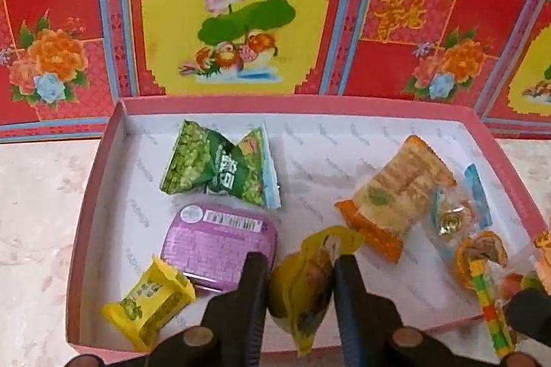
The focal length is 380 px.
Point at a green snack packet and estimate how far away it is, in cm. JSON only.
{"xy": [220, 166], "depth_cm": 21.1}
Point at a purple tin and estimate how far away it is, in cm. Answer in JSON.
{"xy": [220, 249], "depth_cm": 18.8}
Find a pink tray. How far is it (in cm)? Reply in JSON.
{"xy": [91, 215], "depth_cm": 18.3}
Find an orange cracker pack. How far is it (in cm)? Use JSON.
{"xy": [396, 197], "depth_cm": 22.5}
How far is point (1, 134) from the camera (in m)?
0.231
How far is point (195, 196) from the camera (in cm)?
22.8
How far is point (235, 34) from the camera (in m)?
0.225
